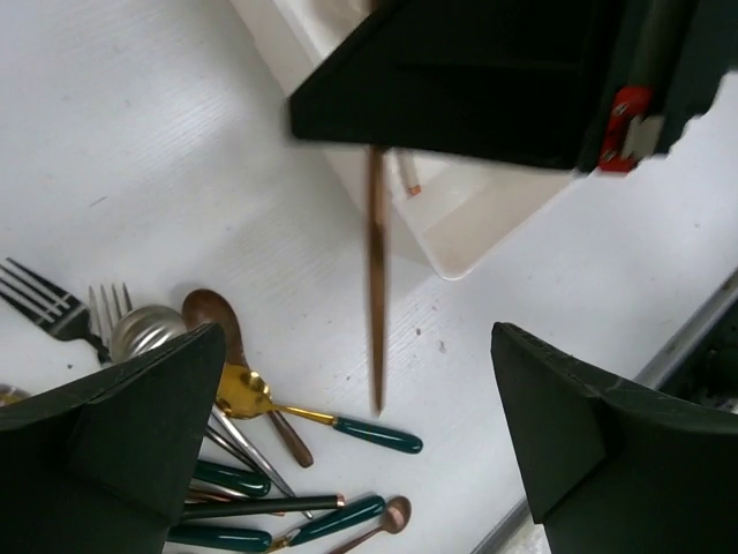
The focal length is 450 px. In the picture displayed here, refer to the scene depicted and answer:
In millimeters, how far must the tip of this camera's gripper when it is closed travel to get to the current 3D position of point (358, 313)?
212

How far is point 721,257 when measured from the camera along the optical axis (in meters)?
0.524

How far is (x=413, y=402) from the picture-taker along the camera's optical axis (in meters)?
0.385

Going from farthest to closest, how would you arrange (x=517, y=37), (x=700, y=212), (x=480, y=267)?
(x=700, y=212)
(x=480, y=267)
(x=517, y=37)

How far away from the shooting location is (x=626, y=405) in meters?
0.078

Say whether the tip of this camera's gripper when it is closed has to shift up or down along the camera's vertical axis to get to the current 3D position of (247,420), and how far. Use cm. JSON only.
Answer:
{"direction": "down", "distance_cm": 8.6}

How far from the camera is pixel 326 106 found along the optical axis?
13.4cm

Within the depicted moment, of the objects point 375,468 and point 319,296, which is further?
point 375,468

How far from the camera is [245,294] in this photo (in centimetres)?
32.8

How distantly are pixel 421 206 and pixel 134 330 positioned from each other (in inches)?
9.04

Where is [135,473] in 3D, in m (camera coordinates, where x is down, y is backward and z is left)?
(0.041, -0.096, 0.051)

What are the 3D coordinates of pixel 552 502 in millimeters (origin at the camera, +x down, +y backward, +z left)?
(49, -101, -41)

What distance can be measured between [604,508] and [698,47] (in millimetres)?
95

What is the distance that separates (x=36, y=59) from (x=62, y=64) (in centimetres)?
1.4

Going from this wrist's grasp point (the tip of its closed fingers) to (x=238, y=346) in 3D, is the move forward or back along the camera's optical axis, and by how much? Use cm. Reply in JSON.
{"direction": "forward", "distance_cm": 17.2}

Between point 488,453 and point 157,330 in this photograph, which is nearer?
point 157,330

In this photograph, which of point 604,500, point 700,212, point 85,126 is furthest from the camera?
point 700,212

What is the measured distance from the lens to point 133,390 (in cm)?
9.5

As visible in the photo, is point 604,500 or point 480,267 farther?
point 480,267

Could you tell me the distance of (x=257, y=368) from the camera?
334 millimetres

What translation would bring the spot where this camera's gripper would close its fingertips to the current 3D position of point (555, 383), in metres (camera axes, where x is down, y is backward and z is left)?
(0.006, 0.051, -0.046)

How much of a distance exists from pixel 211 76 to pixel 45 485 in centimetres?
30.2

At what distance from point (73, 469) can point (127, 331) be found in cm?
22.9

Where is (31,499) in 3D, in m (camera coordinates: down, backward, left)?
(0.033, -0.068, 0.052)

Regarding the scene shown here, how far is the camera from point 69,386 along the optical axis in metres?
0.093

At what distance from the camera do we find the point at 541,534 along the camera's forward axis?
108 mm

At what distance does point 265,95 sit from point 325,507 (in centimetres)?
31.6
